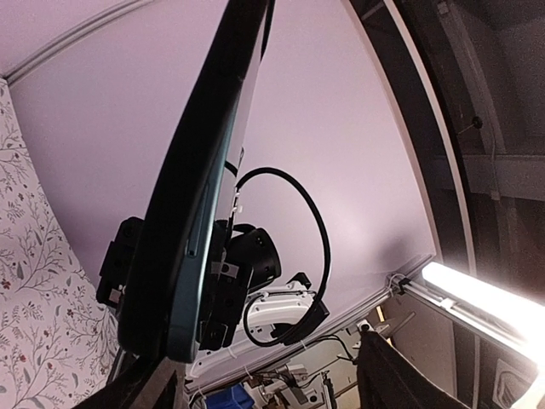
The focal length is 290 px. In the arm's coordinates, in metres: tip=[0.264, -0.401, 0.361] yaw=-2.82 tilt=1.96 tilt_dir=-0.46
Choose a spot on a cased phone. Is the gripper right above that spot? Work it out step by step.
Cased phone: pixel (183, 248)
Spot straight below the gripper: left of the image
Offset right in the image ≈ -0.033 m (measured in the arm's xy plane; from this camera angle, the point appears right of the landing spot)
Offset up in the image ≈ -0.042 m
Image right, in the arm's axes = (cos(yaw), sin(yaw)) = (cos(-2.82), sin(-2.82)) = (-0.949, -0.316)
Image up, in the arm's axes = (-sin(yaw), cos(yaw)) = (0.316, -0.949)
Move = offset right × image right + offset up × image up = -0.033 × (-0.949, -0.316) + (-0.042) × (0.316, -0.949) = (0.018, 0.050) m
New position = tip + move = (0.264, -0.401) + (0.018, 0.050) = (0.282, -0.351) m
Length of the move = √(0.018² + 0.050²) = 0.053 m
Lined up (within 0.02 m)? 0.053 ≥ 0.02, so no
